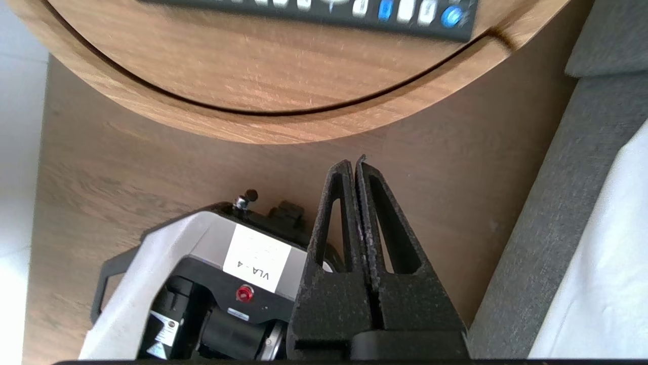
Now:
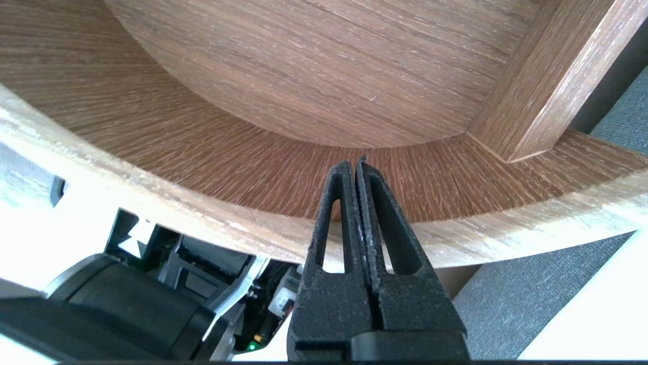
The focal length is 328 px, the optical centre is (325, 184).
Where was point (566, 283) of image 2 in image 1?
[527, 336]
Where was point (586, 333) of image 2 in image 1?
out of view
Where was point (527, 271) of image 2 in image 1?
[502, 329]
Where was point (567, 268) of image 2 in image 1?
[527, 322]
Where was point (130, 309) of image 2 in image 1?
out of view
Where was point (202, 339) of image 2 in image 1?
out of view
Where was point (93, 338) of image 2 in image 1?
out of view
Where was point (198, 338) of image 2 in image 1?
out of view
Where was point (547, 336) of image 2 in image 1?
out of view
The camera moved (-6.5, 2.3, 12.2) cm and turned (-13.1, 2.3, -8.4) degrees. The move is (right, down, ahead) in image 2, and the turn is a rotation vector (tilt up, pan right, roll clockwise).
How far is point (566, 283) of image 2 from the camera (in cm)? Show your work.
Same point in image 1: (527, 336)
Lens distortion: small
With the camera's turn undone = (527, 336) rotated by (13.1, -2.3, 8.4) degrees = (477, 274)
Parallax in x = 477 - 566 = -89 px
Pixels from centre = 477 - 325 = 152 px
Depth = (focal length * move right - pixels from centre * move ahead) / parallax = (328 * (-6.5) - 152 * 12.2) / (-89) = (-2132 - 1854.4) / (-89) = -3986.4 / (-89) = 44.8 cm
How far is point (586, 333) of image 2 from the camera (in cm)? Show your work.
Same point in image 1: out of view, so can't triangulate
Depth ~ 39.1 cm
